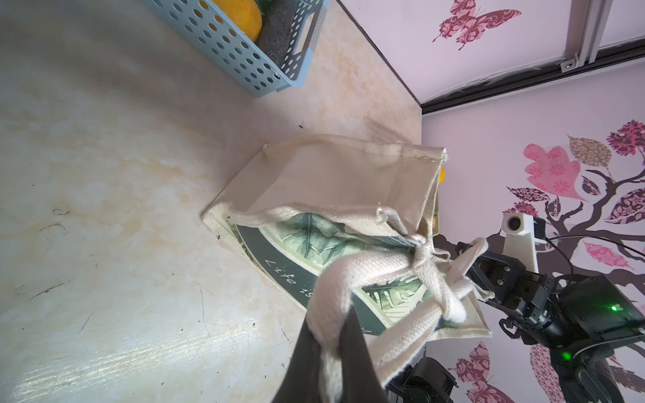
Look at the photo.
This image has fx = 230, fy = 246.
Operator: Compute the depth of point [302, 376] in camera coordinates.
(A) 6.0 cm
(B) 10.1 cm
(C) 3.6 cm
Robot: (A) 6.0 cm
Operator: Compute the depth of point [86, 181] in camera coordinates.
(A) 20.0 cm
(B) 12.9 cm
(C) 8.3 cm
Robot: (A) 20.0 cm
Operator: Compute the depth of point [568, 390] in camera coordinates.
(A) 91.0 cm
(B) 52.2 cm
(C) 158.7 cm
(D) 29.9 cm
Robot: (D) 29.9 cm
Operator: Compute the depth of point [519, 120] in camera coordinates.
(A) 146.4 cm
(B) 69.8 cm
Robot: (B) 69.8 cm
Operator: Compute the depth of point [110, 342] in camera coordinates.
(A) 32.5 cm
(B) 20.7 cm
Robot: (B) 20.7 cm
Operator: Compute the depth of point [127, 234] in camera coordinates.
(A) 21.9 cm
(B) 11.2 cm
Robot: (A) 21.9 cm
